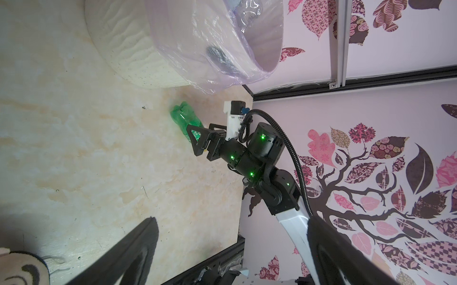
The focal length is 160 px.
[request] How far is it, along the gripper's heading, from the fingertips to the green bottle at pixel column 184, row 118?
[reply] 13.9 in
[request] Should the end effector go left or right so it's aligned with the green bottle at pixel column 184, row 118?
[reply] left
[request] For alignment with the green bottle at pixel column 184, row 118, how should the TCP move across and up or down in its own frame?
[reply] left: 4.9 in, down: 2.7 in
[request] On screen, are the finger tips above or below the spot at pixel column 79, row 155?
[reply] below
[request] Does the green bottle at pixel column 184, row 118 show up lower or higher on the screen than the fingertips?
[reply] higher
